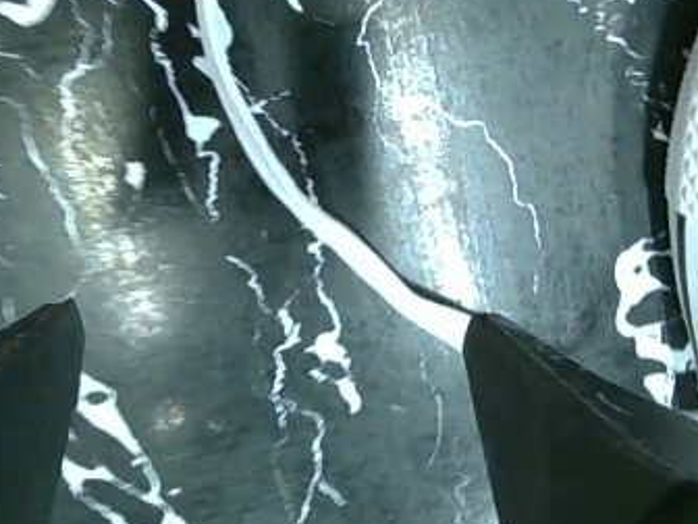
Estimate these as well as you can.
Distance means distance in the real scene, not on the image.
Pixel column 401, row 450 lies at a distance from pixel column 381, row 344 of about 3.5 centimetres.
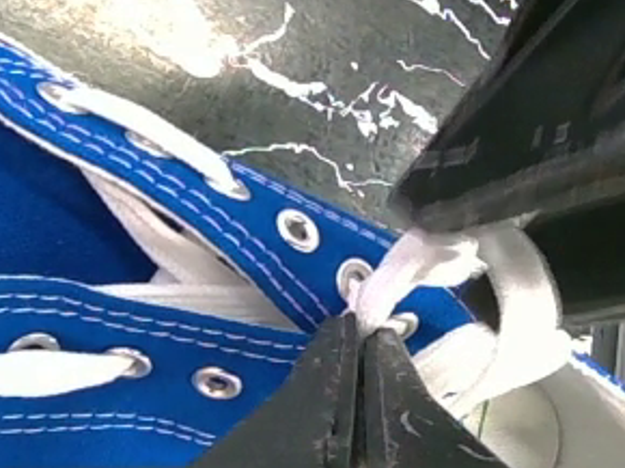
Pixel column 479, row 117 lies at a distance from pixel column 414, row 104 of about 14.4 centimetres.
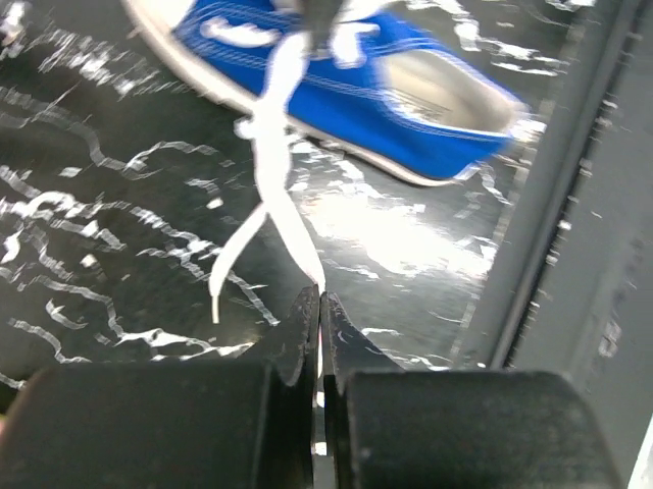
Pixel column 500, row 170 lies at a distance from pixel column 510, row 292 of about 9.1 centimetres.
